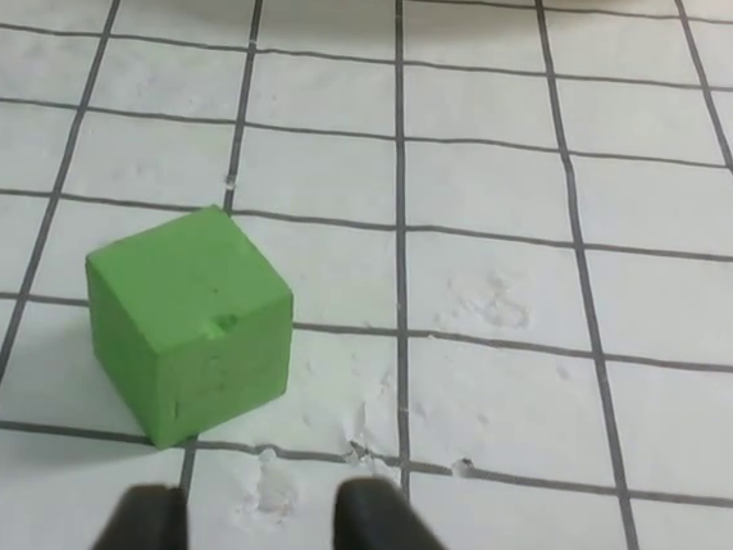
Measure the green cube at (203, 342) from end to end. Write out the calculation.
Actual size ~ 4.7 cm
Endpoints: (148, 229), (238, 415)
Size in pixels = sqrt((238 - 148)**2 + (415 - 229)**2) = 207 px
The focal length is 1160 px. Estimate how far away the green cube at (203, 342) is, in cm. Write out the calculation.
Distance = focal length * actual size / size in pixels = 1160 * 4.7 / 207 = 26.3 cm
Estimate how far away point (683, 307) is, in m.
0.300
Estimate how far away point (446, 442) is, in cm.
26.7
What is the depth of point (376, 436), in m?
0.268
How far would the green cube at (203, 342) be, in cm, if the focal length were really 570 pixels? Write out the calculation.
Distance = focal length * actual size / size in pixels = 570 * 4.7 / 207 = 12.9 cm
